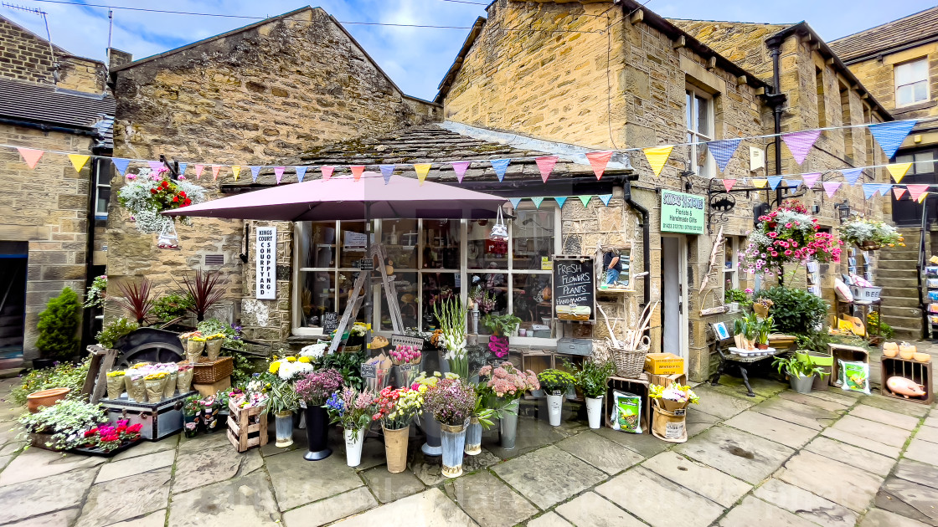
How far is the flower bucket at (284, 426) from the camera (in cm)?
377.4
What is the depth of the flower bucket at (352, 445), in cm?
340.0
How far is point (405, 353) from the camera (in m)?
3.896
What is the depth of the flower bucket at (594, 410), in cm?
434.8
